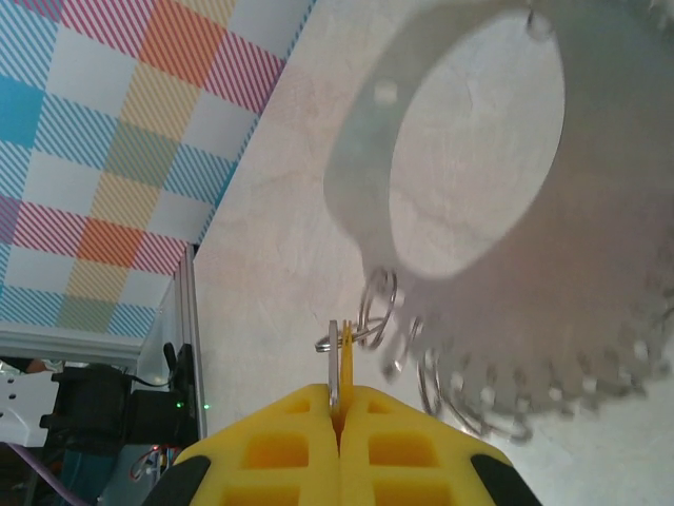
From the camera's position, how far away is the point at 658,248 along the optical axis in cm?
14.9

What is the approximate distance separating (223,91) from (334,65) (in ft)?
0.800

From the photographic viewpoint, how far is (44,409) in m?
0.413

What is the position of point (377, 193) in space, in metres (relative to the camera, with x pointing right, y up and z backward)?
(0.033, 0.044, -0.301)

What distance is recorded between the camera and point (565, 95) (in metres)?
0.195

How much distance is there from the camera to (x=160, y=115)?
1.929 feet

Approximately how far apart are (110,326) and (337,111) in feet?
2.174

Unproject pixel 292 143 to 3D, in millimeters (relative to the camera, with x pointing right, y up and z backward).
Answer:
(-44, 121, -454)

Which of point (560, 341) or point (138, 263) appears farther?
point (138, 263)

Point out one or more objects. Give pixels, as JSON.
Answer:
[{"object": "keyring", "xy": [394, 368]}]

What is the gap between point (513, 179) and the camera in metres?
0.208

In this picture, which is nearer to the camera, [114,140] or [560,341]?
[560,341]

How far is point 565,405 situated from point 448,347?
63 mm

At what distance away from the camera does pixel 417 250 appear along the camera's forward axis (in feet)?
0.827

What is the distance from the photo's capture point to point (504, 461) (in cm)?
6.1

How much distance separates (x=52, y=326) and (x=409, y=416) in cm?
87.2

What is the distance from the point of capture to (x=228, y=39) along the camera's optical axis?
0.555 metres

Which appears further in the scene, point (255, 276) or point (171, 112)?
point (171, 112)
